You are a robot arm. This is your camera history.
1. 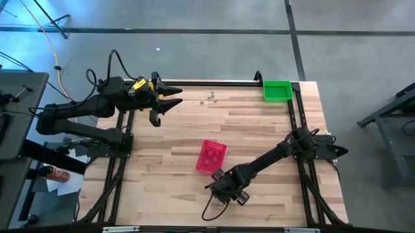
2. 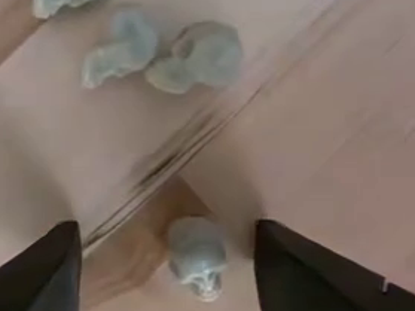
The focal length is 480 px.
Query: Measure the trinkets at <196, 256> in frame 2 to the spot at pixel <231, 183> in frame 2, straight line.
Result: 1.7 centimetres
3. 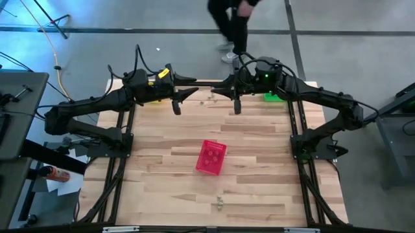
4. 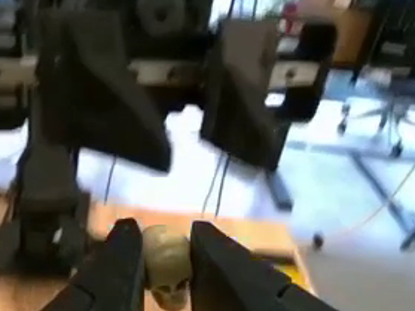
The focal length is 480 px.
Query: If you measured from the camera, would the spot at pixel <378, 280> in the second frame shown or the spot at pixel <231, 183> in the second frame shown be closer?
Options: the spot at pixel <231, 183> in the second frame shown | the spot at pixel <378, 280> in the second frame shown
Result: the spot at pixel <378, 280> in the second frame shown
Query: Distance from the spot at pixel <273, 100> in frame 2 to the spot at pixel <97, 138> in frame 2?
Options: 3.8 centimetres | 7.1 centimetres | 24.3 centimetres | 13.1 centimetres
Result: 3.8 centimetres
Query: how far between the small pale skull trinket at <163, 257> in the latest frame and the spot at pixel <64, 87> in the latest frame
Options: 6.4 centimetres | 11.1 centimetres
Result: 11.1 centimetres
